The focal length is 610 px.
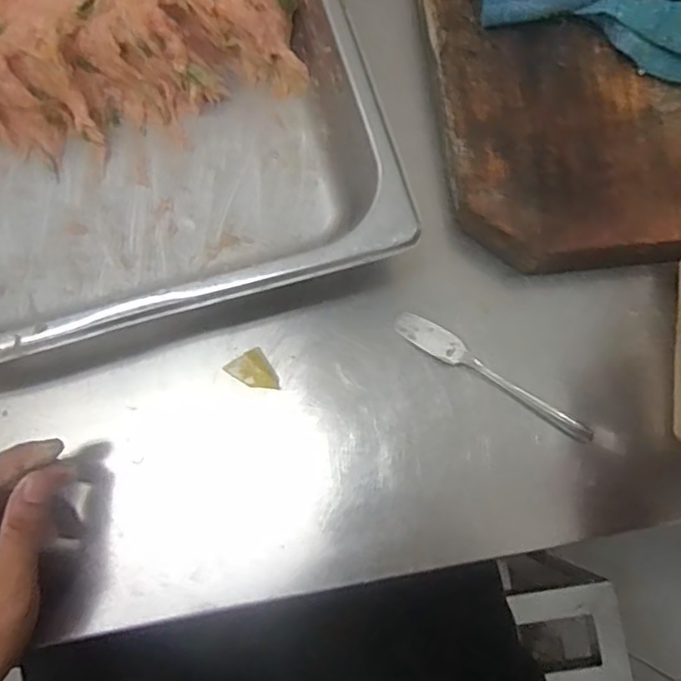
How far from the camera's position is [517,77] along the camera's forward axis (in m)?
0.387

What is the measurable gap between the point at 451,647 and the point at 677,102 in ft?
1.359

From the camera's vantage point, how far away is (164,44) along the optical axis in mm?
383

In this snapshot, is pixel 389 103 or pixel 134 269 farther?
pixel 389 103

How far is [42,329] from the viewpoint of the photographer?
12.68 inches

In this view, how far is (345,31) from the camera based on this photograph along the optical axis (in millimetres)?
362

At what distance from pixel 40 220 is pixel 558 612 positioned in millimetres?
609

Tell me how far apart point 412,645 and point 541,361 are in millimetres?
238

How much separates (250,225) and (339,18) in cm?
13.5

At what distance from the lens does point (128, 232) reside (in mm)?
399

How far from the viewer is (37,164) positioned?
0.408 m

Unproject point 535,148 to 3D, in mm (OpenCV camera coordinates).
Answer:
(119, -118, 376)

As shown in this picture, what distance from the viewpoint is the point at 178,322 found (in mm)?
414

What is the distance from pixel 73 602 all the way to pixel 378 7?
0.451 metres

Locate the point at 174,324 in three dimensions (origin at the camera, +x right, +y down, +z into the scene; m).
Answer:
(-0.112, -0.011, 0.414)

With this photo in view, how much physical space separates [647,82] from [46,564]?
1.526 feet

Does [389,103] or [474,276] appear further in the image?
[389,103]

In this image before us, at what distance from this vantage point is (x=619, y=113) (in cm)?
38.5

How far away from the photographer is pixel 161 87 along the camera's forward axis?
402 millimetres

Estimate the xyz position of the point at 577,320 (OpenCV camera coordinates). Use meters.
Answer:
(0.157, -0.013, 0.405)
